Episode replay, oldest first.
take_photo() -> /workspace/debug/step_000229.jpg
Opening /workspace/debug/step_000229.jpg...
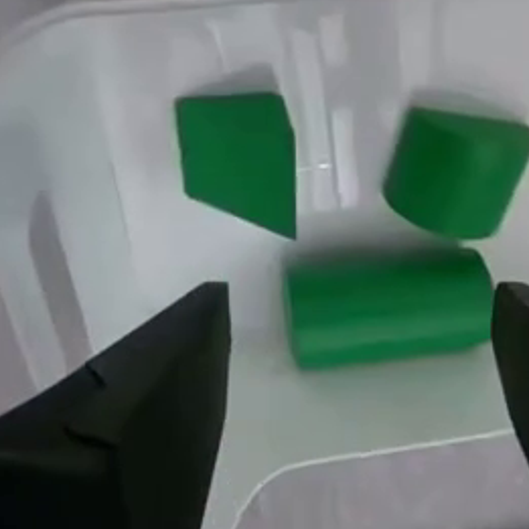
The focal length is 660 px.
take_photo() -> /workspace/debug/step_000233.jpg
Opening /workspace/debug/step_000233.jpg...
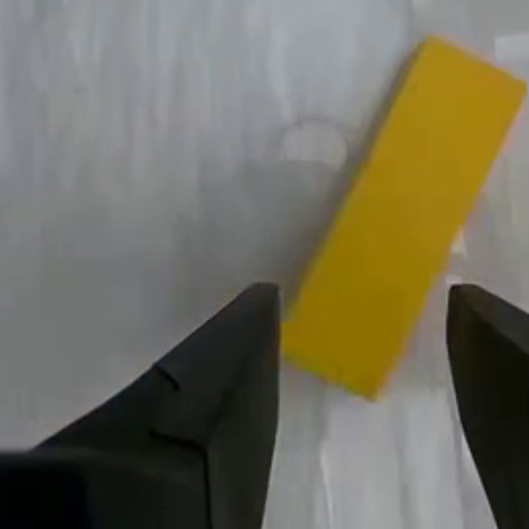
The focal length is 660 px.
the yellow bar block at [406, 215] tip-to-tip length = 7.6 centimeters
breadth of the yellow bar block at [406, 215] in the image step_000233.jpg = 2.5 centimeters
